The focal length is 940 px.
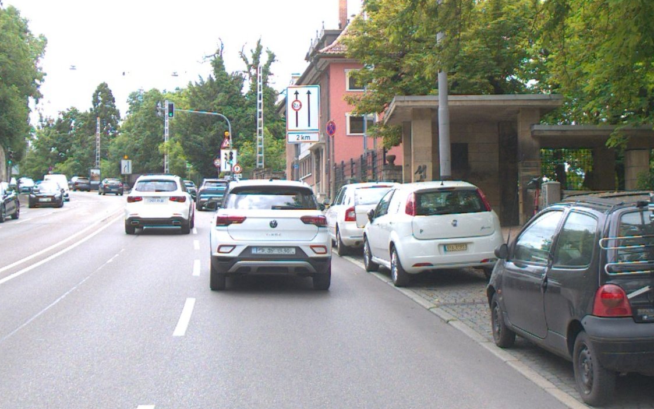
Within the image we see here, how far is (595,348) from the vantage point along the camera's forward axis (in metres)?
6.92

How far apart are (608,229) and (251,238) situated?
658 centimetres

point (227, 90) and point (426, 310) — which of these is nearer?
point (426, 310)

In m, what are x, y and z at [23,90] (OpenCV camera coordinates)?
(-23.04, -8.22, 70.98)

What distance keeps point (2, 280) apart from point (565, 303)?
1052 cm

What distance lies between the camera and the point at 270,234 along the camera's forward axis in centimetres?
1264

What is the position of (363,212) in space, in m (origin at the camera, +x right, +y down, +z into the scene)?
(0.74, 0.16, 19.13)

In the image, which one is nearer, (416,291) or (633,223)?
(633,223)

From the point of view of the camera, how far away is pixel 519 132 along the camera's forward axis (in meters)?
25.4

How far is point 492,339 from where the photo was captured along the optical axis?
953cm

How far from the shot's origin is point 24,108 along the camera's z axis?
6614 cm

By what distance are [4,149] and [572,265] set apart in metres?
60.3

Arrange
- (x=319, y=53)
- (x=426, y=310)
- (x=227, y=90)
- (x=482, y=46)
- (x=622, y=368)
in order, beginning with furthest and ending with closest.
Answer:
(x=227, y=90) → (x=319, y=53) → (x=482, y=46) → (x=426, y=310) → (x=622, y=368)

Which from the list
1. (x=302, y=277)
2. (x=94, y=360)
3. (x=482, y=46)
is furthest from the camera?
(x=482, y=46)

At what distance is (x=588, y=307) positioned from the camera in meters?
6.81

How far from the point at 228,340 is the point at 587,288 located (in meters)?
3.96

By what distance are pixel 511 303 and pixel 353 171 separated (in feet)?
109

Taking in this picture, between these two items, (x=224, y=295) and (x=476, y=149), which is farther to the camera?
(x=476, y=149)

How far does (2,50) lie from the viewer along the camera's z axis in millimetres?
61430

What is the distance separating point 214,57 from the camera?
251 ft

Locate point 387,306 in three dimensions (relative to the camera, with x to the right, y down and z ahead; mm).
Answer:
(784, 1259, 12175)

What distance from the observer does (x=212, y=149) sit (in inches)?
2955

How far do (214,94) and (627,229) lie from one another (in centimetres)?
7120
